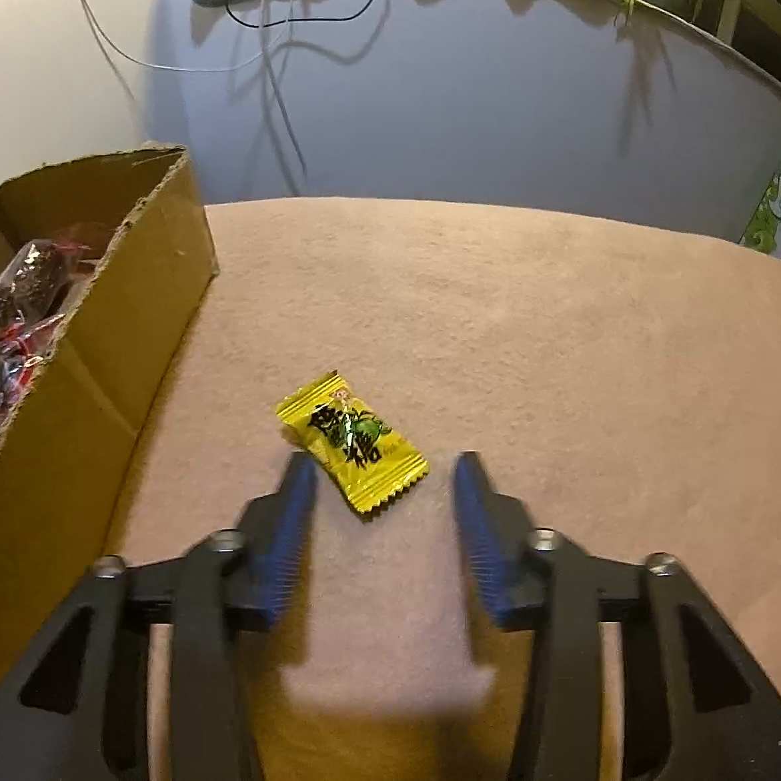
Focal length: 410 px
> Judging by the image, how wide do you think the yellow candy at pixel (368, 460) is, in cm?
2.3 centimeters
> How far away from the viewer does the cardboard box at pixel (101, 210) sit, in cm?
16.5 centimeters
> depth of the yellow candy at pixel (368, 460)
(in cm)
12.2 centimeters
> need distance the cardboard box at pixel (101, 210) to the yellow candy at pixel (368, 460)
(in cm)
18.2 centimeters
